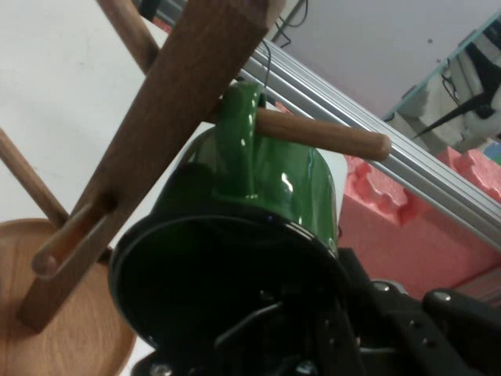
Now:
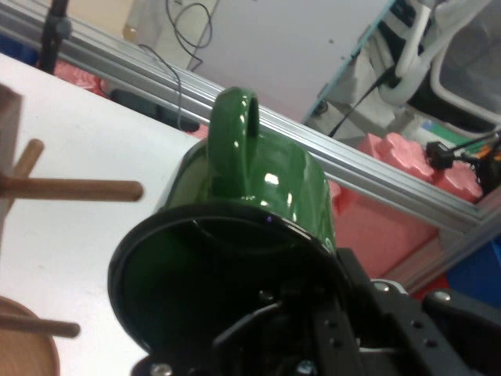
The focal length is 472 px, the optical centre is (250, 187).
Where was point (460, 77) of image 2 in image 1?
out of view
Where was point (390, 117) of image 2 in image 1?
[456, 136]
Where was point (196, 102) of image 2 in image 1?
[282, 81]
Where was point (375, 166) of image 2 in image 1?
[455, 180]
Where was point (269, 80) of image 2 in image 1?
[355, 72]
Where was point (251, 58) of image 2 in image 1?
[341, 46]
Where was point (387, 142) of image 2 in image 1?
[467, 158]
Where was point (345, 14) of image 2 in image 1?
[452, 14]
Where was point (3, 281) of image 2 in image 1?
hidden
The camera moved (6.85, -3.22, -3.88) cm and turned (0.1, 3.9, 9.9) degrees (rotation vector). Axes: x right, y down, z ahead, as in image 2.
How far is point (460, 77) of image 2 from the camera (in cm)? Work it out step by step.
In image 1: out of view, so can't triangulate
Depth ≈ 149.8 cm
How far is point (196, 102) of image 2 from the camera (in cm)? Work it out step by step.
In image 1: (282, 81)
Lens distortion: small
Corrected for the turn = (282, 81) rotated by (-0.1, -3.9, -9.9) degrees = (231, 81)
Disparity in x = 231 − 196 = 35 px
Pixels from centre = 231 − 250 = -19 px
Depth = (focal length × move right − pixels from centre × move ahead) ÷ disparity = (472 × 6.85 − (-19) × (-3.88)) ÷ 35 = (3233.2 − 73.72) ÷ 35 = 3159.48 ÷ 35 = 90.3 cm
